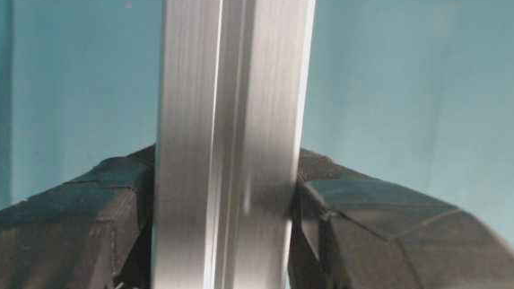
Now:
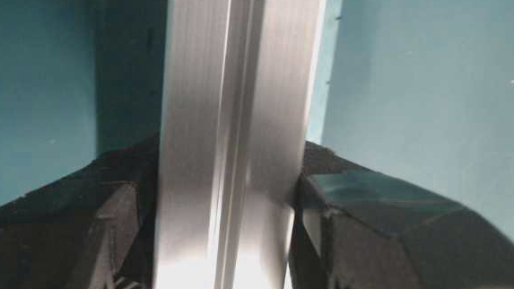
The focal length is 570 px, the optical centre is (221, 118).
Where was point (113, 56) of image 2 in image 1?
hidden
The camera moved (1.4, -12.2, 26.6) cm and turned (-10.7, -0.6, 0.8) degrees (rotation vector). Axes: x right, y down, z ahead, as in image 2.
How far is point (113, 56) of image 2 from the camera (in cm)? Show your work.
Same point in image 1: hidden, so can't triangulate
Depth by eye ~ 17.3 cm
